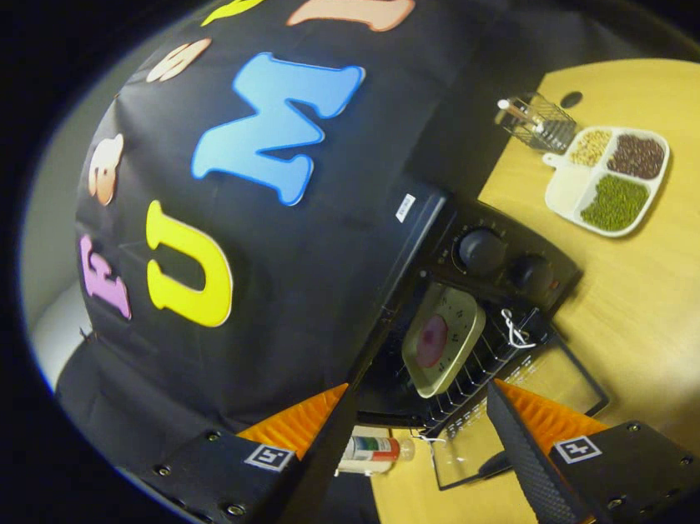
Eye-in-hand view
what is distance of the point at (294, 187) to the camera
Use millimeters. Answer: It's about 481 millimeters away.
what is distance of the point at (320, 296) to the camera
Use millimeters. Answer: It's about 575 millimeters away.
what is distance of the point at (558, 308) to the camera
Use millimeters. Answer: It's about 207 millimeters away.
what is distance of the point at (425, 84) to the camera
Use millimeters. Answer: It's about 378 millimeters away.
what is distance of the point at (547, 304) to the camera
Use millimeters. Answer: It's about 199 millimeters away.
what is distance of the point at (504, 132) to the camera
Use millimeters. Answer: It's about 401 millimeters away.
